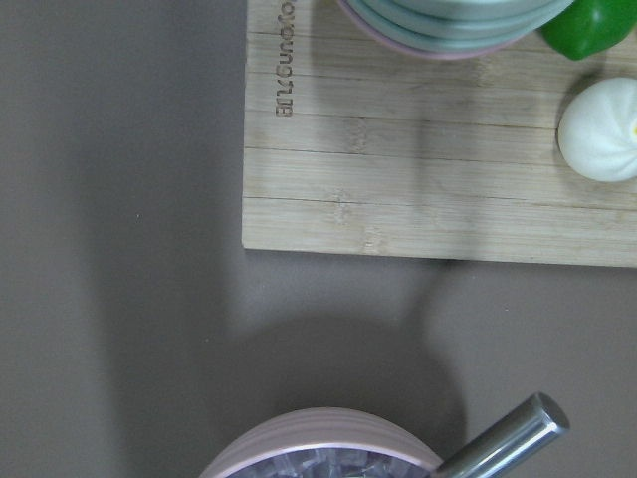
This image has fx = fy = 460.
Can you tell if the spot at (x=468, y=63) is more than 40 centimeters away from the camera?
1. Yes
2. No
2.
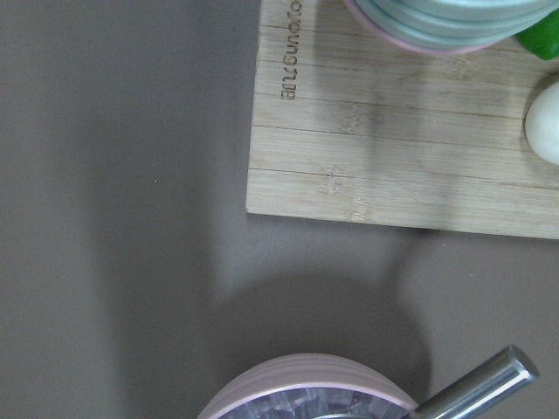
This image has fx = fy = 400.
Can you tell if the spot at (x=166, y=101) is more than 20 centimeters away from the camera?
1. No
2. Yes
2.
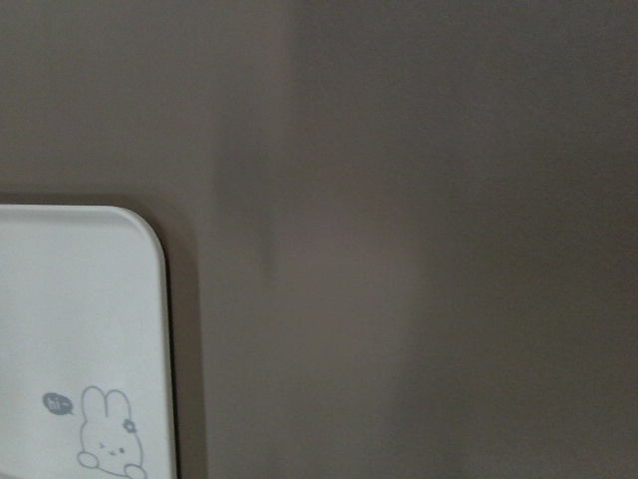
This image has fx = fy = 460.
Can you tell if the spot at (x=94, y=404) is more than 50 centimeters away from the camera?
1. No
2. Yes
1.
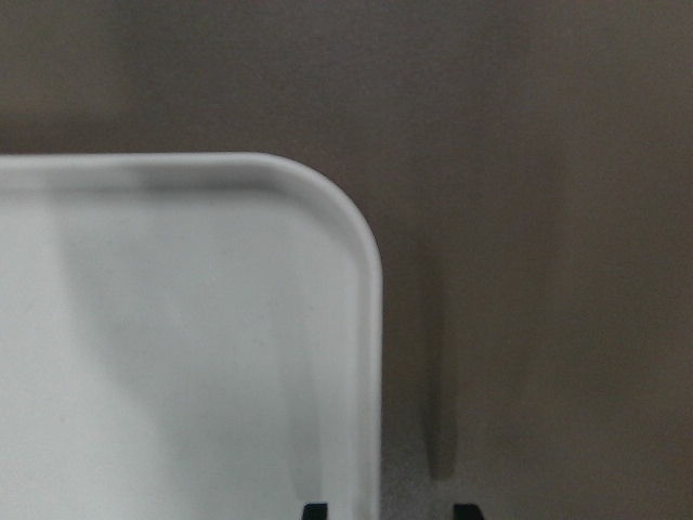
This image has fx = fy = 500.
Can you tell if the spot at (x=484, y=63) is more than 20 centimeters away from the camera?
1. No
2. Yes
1.
